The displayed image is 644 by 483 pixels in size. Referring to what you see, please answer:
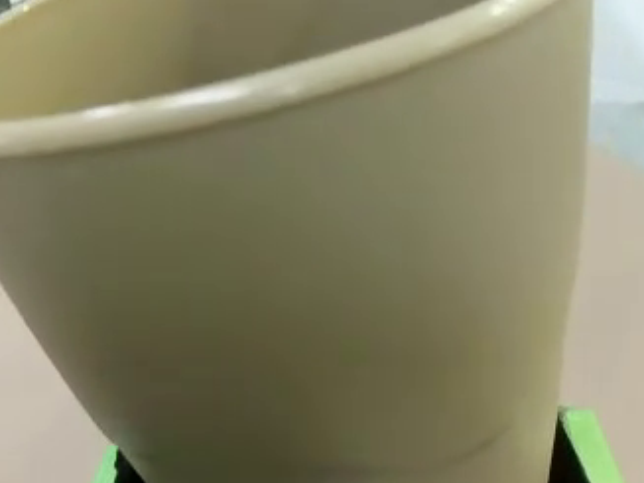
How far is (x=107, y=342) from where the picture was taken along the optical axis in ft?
0.218

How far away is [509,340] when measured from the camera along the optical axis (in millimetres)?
72

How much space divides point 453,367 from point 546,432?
0.031m

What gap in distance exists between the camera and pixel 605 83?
54.7 cm

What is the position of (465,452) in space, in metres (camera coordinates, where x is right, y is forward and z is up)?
(0.017, 0.080, -0.025)

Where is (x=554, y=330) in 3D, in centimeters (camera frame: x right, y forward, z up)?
(2.7, 7.9, -1.0)

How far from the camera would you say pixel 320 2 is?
114mm

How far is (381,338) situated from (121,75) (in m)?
0.068

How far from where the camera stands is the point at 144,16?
0.110m

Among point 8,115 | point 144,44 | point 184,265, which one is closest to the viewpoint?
point 184,265

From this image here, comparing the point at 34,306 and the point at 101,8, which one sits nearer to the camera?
the point at 34,306

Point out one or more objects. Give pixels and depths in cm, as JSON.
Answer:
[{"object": "cup", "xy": [302, 249], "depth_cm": 5.7}]

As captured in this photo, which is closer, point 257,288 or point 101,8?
point 257,288

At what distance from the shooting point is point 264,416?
70 mm

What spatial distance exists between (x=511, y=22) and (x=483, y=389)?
39mm

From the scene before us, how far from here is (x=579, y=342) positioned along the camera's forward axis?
23.1 centimetres

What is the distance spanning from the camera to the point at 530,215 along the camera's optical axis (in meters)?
0.064

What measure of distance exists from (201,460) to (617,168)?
0.288 metres
